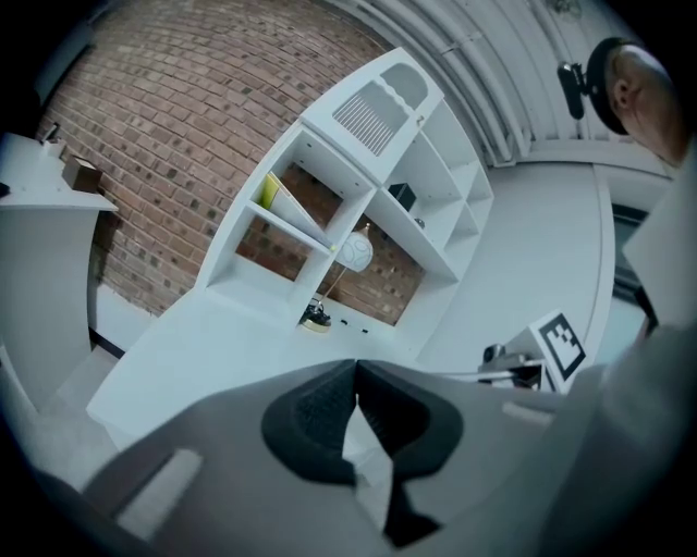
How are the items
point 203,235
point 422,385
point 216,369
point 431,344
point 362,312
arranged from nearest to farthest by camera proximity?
1. point 422,385
2. point 216,369
3. point 203,235
4. point 362,312
5. point 431,344

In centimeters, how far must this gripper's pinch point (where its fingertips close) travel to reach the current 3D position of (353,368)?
1.3

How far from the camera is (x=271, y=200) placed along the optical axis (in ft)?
1.36

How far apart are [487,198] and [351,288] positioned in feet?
3.49

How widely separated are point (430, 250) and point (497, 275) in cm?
68.5

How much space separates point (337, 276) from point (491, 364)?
0.73 m

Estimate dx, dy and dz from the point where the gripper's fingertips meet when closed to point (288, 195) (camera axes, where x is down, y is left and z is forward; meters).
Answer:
(-0.257, 0.167, 0.258)

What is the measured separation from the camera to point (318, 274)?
1.525 feet

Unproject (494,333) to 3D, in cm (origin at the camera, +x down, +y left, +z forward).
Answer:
(34.7, -87.5, 79.4)

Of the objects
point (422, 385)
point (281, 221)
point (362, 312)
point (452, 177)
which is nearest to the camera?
point (422, 385)

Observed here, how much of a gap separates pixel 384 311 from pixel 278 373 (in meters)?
0.85

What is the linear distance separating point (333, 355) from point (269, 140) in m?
0.85

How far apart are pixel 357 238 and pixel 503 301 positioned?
1.04 meters

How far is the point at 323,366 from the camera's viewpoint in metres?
0.10

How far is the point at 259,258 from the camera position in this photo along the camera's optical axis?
0.64 meters

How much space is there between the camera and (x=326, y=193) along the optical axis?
68.9 centimetres

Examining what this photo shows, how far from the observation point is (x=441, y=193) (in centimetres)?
72.3

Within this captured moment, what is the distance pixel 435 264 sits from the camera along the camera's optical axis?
0.82 m

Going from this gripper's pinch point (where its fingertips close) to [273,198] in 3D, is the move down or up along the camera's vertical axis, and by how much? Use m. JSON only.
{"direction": "up", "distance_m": 0.270}

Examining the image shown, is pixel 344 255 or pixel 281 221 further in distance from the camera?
pixel 344 255

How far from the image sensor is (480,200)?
86.7cm

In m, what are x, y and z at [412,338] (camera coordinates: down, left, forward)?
(0.363, -0.350, 0.899)

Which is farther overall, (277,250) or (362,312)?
(362,312)

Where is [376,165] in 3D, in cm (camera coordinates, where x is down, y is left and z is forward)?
(-32.8, -7.0, 42.7)

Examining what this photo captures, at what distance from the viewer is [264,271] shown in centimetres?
59.3

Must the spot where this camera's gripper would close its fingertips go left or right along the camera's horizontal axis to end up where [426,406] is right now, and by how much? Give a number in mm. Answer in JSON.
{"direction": "right", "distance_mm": 20}
